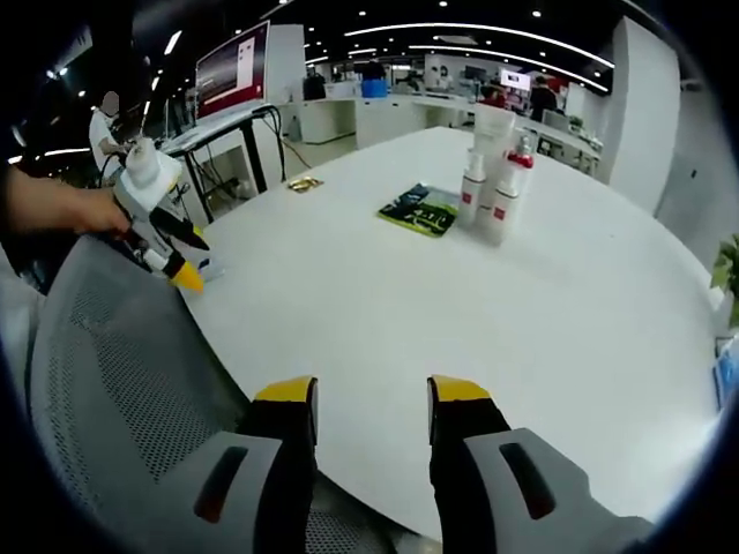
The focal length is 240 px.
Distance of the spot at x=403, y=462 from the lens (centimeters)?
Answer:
The camera is separated from the spot at x=403, y=462 by 15 cm.
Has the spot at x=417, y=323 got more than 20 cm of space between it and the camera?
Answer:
yes
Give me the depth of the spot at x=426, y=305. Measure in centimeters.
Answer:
The camera sees the spot at x=426, y=305 at a depth of 26 cm.
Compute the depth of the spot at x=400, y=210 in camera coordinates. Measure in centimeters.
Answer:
The distance from the camera to the spot at x=400, y=210 is 40 cm.
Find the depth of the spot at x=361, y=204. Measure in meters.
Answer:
The distance from the camera to the spot at x=361, y=204 is 0.43 m.
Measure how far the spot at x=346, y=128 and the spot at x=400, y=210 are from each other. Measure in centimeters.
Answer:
The estimated distance from the spot at x=400, y=210 to the spot at x=346, y=128 is 378 cm.
